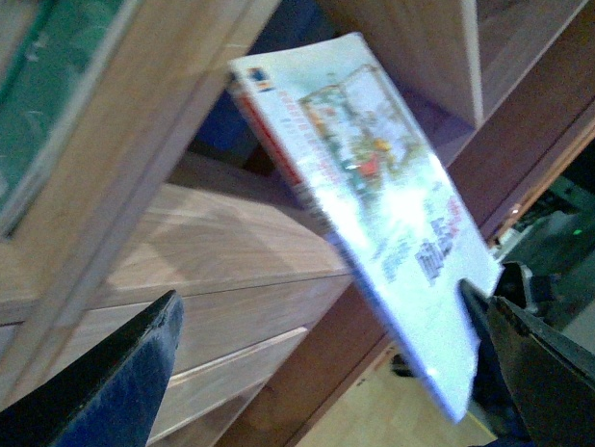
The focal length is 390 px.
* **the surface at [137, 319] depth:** 3.4 inches.
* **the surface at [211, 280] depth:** 14.3 inches.
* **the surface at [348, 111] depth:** 10.9 inches.
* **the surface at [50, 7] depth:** 8.3 inches.
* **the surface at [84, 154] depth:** 8.2 inches.
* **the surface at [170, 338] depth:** 3.7 inches.
